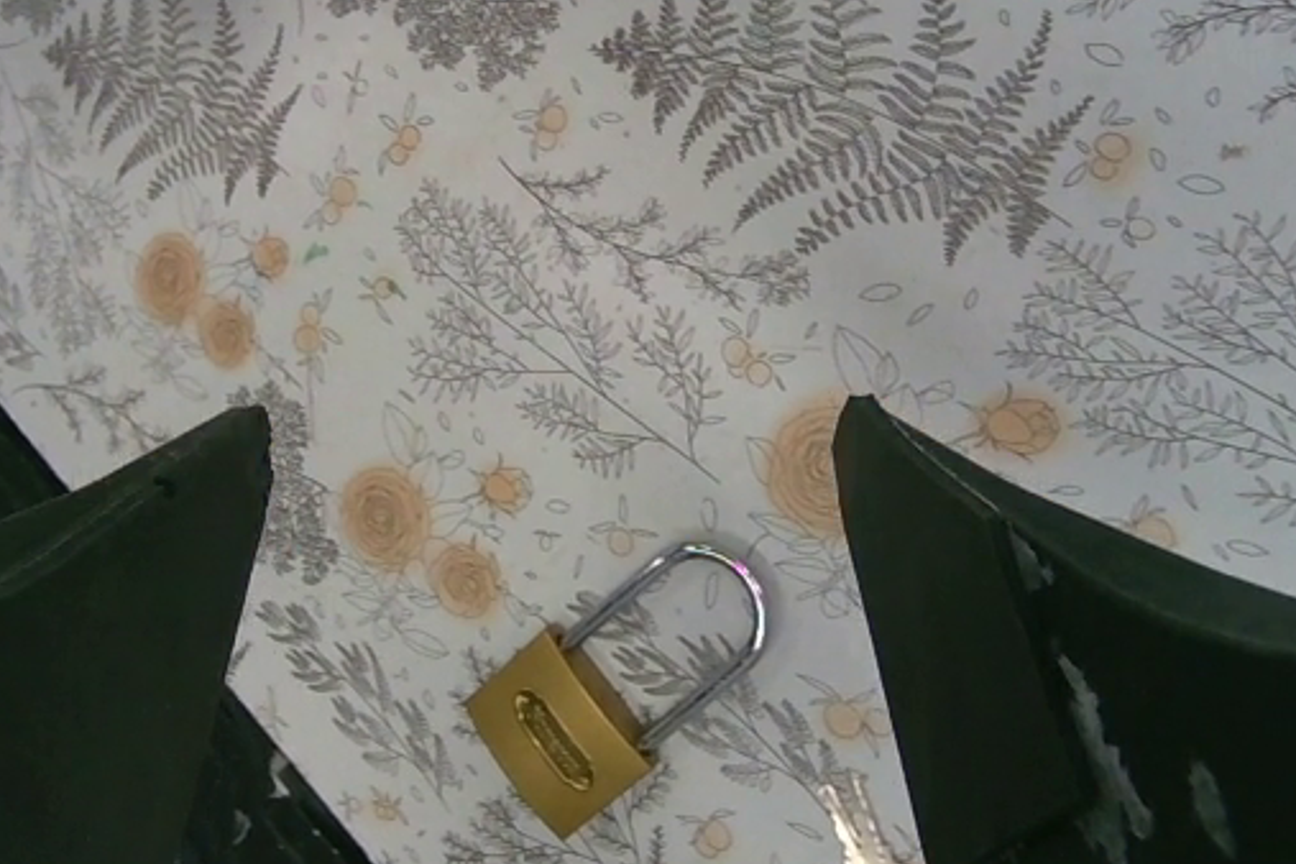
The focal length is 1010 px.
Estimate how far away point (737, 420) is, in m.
0.328
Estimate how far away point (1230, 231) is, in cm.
27.1
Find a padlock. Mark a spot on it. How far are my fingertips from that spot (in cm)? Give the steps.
Where the fingertips would meet: at (553, 429), depth ≈ 14.9 cm
Padlock: at (558, 729), depth ≈ 33.6 cm
Forward = object depth − fingertip depth = 33.6 − 14.9 = 18.7 cm
Right of the fingertips ≈ 0.0 cm
Down from the fingertips ≈ 12.5 cm
Total distance = √(forward² + right² + down²) = √(18.7² + 0.0² + 12.5²) = 22.5 cm
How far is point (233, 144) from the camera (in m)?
0.421
